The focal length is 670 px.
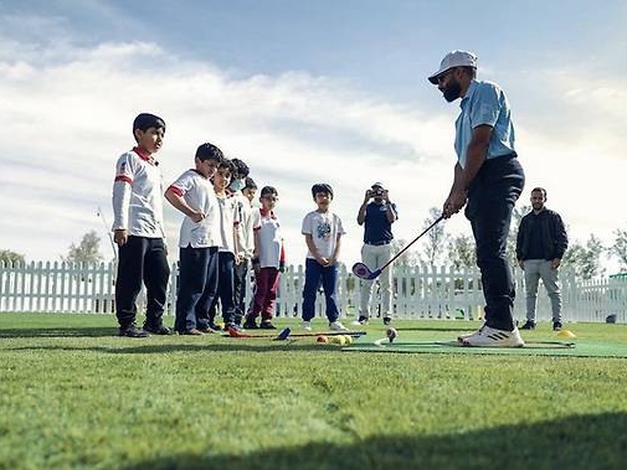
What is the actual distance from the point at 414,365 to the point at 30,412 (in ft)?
7.15

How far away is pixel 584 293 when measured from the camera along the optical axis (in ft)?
71.1

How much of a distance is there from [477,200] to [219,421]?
375 centimetres

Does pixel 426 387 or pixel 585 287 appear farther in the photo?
pixel 585 287

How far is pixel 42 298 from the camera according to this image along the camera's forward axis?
19196 millimetres

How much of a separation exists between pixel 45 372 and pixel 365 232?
8.41 meters

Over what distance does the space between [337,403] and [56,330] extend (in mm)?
6283

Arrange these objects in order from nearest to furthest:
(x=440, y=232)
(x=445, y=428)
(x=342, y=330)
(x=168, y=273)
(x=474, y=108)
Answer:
1. (x=445, y=428)
2. (x=474, y=108)
3. (x=168, y=273)
4. (x=342, y=330)
5. (x=440, y=232)

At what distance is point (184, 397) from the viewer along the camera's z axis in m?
2.55

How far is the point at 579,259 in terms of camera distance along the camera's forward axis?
5239 cm

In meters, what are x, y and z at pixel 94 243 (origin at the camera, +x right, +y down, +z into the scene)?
(-22.57, 0.90, 68.38)

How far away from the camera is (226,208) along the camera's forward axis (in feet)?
26.7

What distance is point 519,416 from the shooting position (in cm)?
224

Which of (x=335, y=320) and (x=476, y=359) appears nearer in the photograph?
(x=476, y=359)

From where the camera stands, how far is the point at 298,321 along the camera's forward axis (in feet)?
45.0

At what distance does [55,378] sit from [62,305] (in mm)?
17126

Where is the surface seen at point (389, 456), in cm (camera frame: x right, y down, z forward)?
(18, 54, 165)

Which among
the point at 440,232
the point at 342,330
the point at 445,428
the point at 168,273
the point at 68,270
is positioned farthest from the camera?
the point at 440,232

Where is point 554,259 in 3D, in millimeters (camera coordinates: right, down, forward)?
(3796, 392, 10793)

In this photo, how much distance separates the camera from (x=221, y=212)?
25.7ft

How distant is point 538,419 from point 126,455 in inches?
51.1

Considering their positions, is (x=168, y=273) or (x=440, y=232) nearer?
(x=168, y=273)

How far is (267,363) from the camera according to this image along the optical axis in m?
3.76
